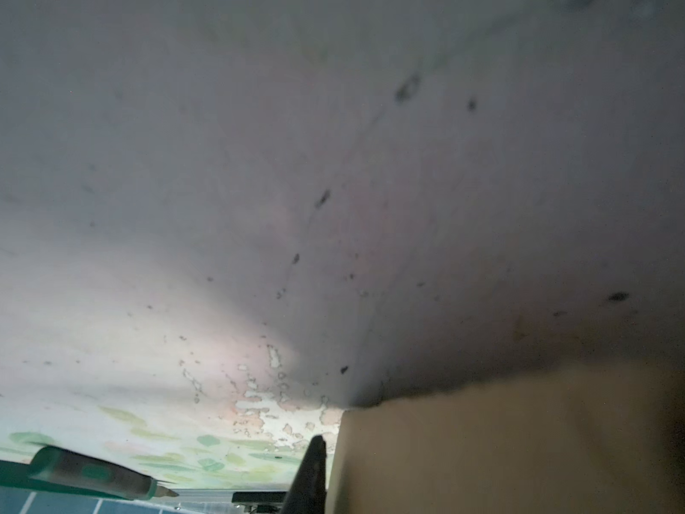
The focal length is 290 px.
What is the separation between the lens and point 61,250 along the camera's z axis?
0.231ft

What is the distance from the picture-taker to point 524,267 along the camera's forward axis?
68 millimetres

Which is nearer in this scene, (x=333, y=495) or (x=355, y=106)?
(x=355, y=106)

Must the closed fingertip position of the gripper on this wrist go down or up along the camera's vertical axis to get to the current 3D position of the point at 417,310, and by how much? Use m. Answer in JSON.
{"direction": "up", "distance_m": 0.043}

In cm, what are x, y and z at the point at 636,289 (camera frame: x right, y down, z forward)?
(7.4, 0.8, 7.2)

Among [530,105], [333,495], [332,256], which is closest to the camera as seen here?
[530,105]

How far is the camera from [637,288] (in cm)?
7.2

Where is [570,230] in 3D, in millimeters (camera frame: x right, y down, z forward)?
(48, -5, 61)

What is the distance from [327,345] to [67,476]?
0.28 meters

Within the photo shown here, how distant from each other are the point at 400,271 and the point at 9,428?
0.29 meters

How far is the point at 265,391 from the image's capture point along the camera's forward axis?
128 millimetres

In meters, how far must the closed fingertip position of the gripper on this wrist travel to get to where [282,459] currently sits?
0.17

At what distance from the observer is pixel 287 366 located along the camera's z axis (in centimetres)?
10.9

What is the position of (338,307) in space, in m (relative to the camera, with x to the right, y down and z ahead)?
(-0.001, 0.014, 0.082)

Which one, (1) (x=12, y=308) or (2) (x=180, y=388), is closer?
(1) (x=12, y=308)

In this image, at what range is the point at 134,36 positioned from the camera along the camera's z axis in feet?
0.14

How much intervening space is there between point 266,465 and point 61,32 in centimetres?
28.4

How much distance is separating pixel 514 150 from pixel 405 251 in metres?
0.03

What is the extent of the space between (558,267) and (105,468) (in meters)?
0.36

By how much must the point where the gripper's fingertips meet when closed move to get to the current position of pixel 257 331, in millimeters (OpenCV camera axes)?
(-28, -35, 3)

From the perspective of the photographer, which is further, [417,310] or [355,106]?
[417,310]

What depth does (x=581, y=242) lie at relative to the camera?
6.3 cm

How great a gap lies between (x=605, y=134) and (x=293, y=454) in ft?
0.78

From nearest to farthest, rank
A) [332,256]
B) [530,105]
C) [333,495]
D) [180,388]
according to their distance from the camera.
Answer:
[530,105] → [332,256] → [333,495] → [180,388]

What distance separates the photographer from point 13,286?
0.264 feet

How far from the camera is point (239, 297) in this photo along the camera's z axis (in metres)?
0.08

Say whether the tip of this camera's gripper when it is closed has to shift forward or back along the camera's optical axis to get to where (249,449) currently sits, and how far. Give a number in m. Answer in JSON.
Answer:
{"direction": "forward", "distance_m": 0.112}
